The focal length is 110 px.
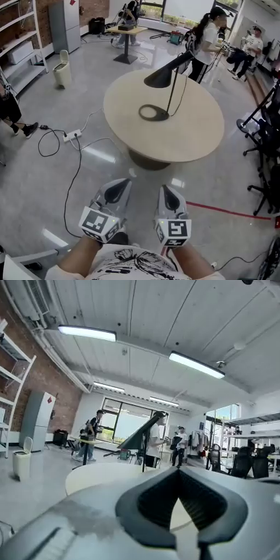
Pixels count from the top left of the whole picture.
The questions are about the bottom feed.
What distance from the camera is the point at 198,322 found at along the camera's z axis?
104.1 cm

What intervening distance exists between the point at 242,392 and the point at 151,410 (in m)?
3.610

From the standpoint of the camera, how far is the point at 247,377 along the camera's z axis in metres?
1.564

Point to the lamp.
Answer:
[144, 433]

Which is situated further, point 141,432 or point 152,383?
point 152,383

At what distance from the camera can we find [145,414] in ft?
16.009

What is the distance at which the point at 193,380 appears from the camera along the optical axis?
2.527 metres

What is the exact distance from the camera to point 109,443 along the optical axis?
4929 mm

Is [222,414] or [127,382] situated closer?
[127,382]

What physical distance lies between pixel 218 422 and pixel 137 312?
4944 mm

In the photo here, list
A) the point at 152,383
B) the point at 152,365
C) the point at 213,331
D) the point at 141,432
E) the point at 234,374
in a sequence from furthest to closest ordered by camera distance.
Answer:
the point at 152,383, the point at 152,365, the point at 234,374, the point at 213,331, the point at 141,432

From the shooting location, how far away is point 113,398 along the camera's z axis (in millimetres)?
4964

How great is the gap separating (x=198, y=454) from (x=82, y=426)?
5381mm

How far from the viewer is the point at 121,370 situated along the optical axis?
317.8 centimetres

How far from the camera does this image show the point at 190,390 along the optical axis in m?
3.103

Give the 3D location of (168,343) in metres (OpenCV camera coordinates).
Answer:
(0.442, -1.395, 1.679)

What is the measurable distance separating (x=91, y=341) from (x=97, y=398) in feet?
9.723

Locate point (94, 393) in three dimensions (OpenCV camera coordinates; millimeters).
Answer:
(-2095, -1163, 4965)
